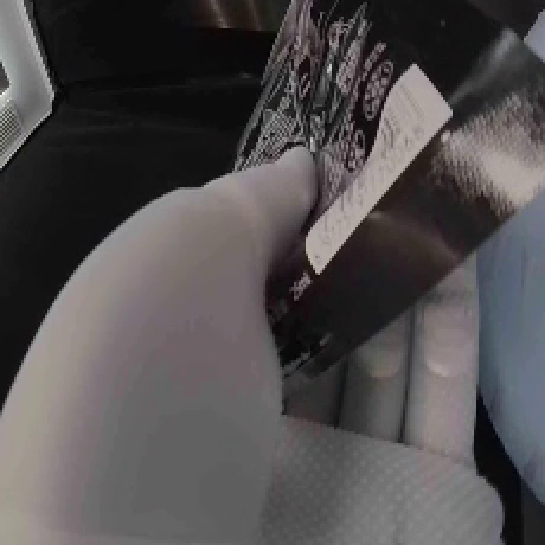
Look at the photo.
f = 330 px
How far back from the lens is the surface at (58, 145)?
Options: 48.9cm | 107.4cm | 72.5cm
107.4cm
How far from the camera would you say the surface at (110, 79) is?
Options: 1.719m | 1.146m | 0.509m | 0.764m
1.146m
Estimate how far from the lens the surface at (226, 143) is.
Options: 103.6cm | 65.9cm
103.6cm
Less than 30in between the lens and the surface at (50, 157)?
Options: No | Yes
No
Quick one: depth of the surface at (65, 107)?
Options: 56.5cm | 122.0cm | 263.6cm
122.0cm
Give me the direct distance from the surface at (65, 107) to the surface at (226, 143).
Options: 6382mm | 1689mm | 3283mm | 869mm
869mm
